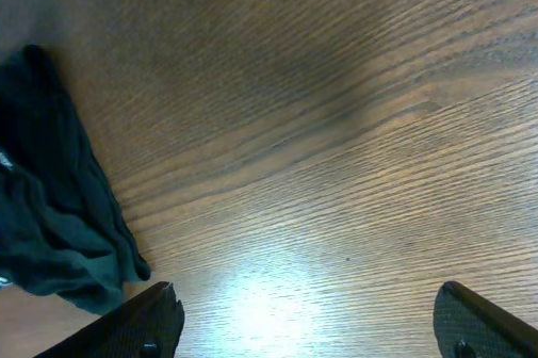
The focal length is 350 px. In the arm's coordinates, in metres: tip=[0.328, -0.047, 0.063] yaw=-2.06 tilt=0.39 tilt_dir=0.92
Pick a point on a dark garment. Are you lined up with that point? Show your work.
Dark garment: pixel (49, 234)
Where the gripper would land: (367, 197)
Gap right in the image ~ -0.238 m
Gap up in the image ~ -0.071 m
Image right, in the arm's axes = (cos(yaw), sin(yaw)) = (cos(-2.06), sin(-2.06)) = (-0.470, -0.883)
Image up, in the arm's axes = (-sin(yaw), cos(yaw)) = (0.883, -0.470)
Move = gap right * image right + gap up * image up = -0.238 * (-0.470, -0.883) + (-0.071) * (0.883, -0.470) = (0.049, 0.244) m
Target = tip + move = (0.328, -0.047) + (0.049, 0.244) = (0.377, 0.197) m
Distance to move = sqrt(0.049**2 + 0.244**2) = 0.249 m
Lined up (within 0.02 m)? 0.249 >= 0.02, so no
